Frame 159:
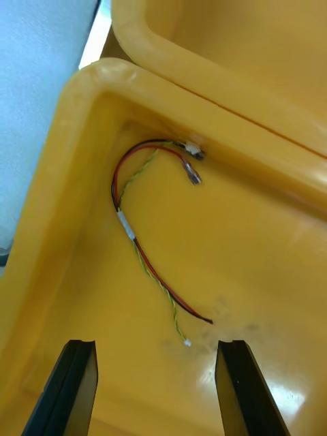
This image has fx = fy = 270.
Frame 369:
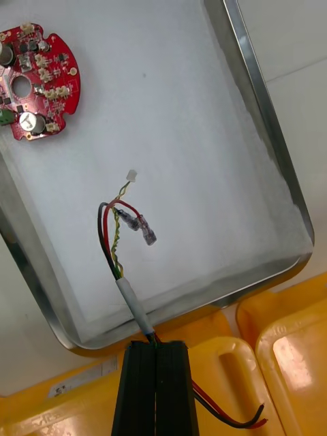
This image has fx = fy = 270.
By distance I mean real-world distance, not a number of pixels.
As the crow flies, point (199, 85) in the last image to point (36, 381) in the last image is 34.7 cm.
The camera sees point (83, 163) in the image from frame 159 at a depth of 15.5 cm.
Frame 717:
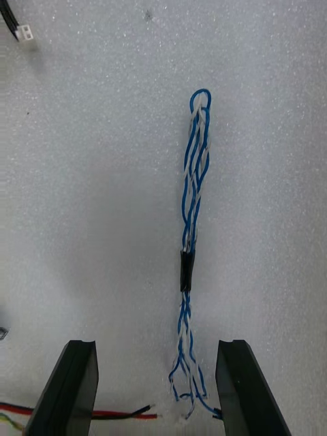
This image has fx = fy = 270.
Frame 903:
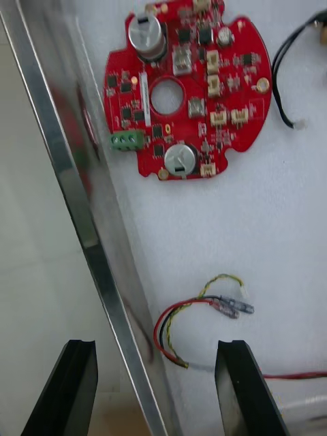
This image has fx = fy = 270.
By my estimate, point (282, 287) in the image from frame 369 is 28.5 cm from the camera.
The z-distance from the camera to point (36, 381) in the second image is 28.7 cm.
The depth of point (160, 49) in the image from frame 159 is 12.2 cm.
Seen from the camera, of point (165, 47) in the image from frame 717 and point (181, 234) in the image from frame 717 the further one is point (181, 234) in the image from frame 717.
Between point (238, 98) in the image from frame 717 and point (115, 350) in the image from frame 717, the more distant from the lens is point (115, 350) in the image from frame 717.
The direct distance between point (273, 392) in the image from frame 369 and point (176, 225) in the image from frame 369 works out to 16.8 cm.
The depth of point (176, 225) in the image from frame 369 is 26.5 cm.
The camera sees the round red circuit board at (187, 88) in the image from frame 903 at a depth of 14.3 cm.
